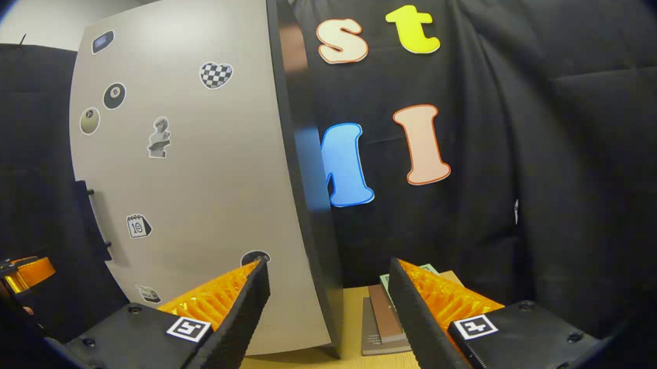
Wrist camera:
**Question:** Check: the door at 186,188 nearer than 18 cm to camera? Write 1 for yes and 0 for no.
**Answer:** 0

**Question:** Give me the depth of the point at 289,335.
**Answer:** 37.5 cm.

**Question:** How much is the distance from the door at 186,188 to the point at 482,208?
**Answer:** 88.9 cm.

**Question:** What is the depth value of the point at 482,208?
**Answer:** 77.3 cm.

**Question:** How far is the point at 214,110 from where the picture was taken?
**Answer:** 29.1 cm.

**Question:** is the point at 487,191 further away than 40 cm from cam
Write 1 for yes and 0 for no.
**Answer:** 1

